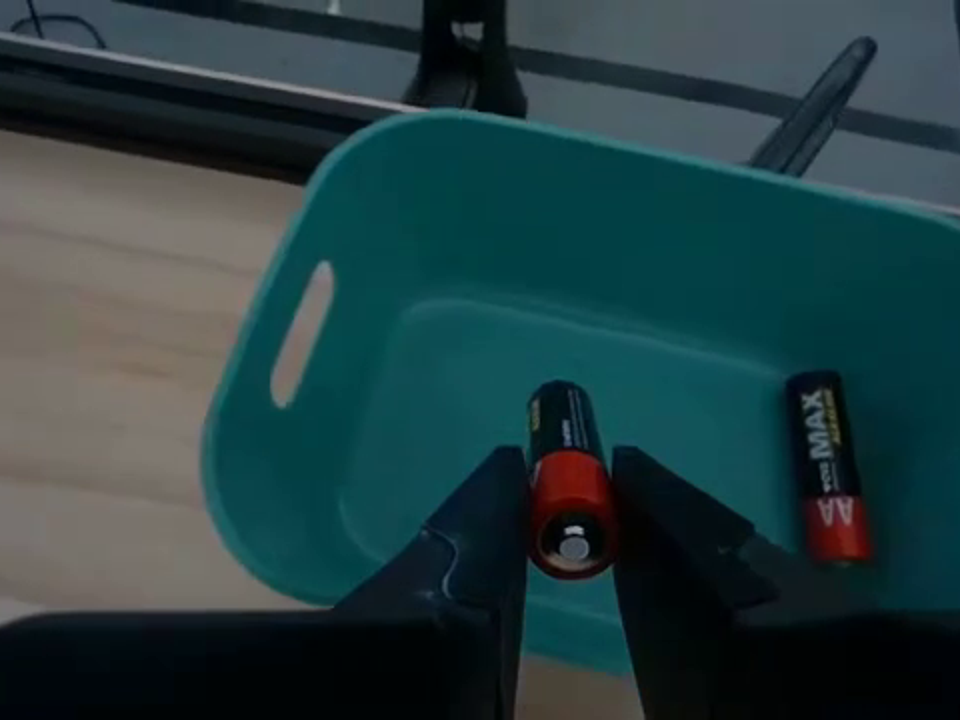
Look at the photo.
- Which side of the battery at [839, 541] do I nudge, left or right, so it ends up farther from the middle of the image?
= left
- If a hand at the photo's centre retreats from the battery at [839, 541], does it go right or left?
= left
